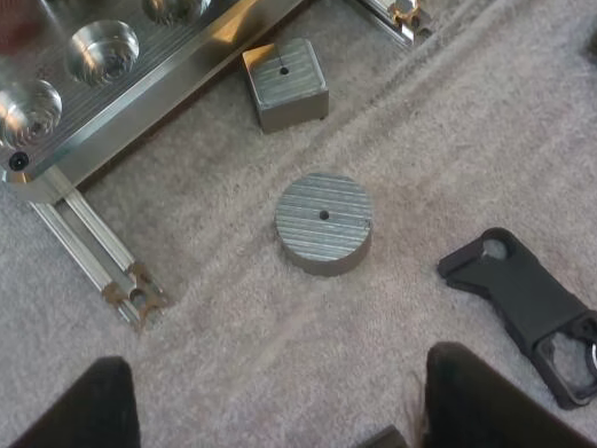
**how wide the round metal disc at (x=324, y=210) is? A rough figure will do.**
That'd be about 5 cm.

**Report the depth value at the round metal disc at (x=324, y=210). A rough figure will do.**
Roughly 36 cm.

**What gripper opening do I need for the square metal block at (x=289, y=87)? A rough figure will do.**
Roughly 4 cm.

